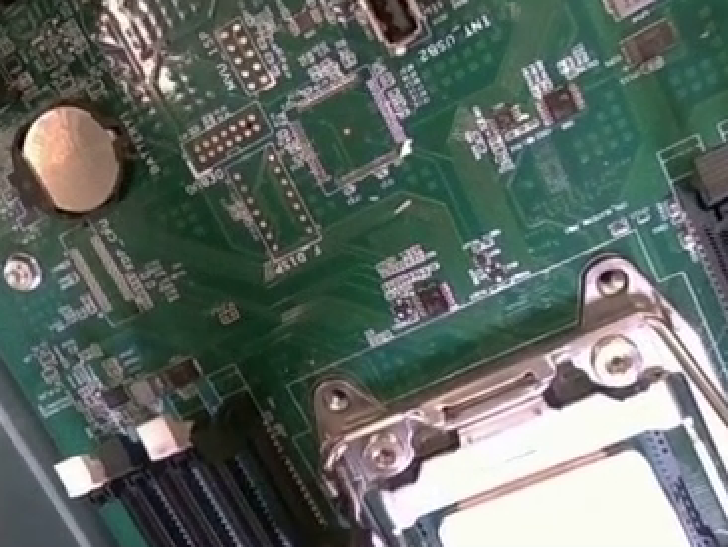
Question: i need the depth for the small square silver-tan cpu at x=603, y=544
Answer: ~15.2 centimetres

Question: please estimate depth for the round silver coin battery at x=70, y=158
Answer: ~14.4 centimetres

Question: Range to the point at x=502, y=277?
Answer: ~14.9 centimetres

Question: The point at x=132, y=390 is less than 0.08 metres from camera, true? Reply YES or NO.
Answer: NO

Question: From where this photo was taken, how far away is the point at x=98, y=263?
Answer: ~15.4 centimetres

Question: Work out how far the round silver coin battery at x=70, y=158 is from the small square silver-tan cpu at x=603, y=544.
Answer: ~12.5 centimetres

